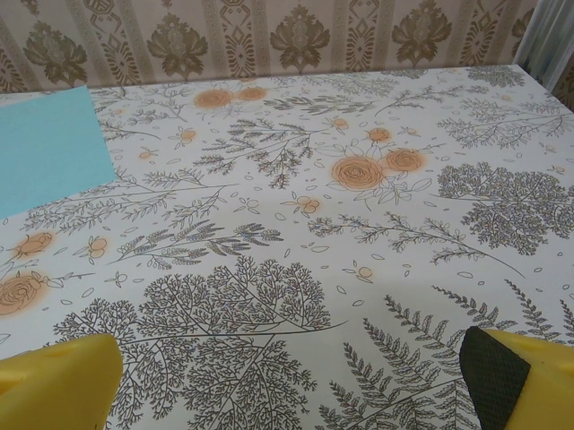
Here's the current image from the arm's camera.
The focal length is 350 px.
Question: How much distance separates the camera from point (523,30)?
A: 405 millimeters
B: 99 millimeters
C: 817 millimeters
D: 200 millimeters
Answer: A

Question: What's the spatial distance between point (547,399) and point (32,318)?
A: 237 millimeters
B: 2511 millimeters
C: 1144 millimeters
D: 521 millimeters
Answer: A

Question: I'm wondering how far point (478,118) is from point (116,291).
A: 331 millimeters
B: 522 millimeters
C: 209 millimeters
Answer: A

